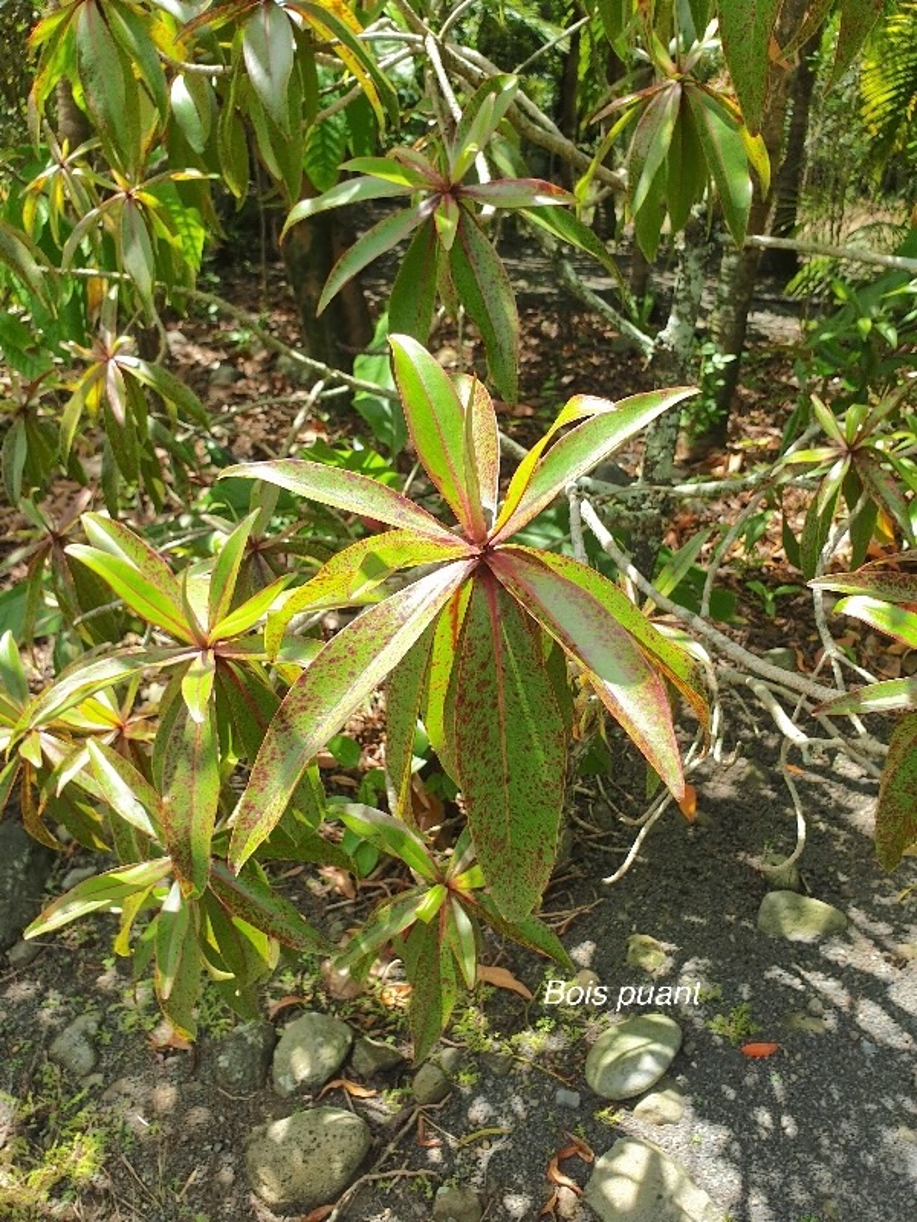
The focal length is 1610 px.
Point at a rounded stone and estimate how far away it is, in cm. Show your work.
Pixel: (306, 1157)
Endpoints: (249, 1181), (369, 1131)
Apparent size = √((369 - 249)² + (1181 - 1131)²) = 130 px
True size ≈ 11.0 cm
Depth = focal length · true size / apparent size = 1610 · 11.0 / 130 = 136.2 cm
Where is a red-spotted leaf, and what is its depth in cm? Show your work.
Pixel: (509, 749)
Endpoints: (485, 572), (524, 914)
Apparent size = √((524 - 485)² + (914 - 572)²) = 344 px
True size ≈ 16.3 cm
Depth = focal length · true size / apparent size = 1610 · 16.3 / 344 = 76.3 cm
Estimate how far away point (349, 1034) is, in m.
1.491
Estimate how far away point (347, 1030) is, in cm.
149.5
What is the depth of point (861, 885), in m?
1.586
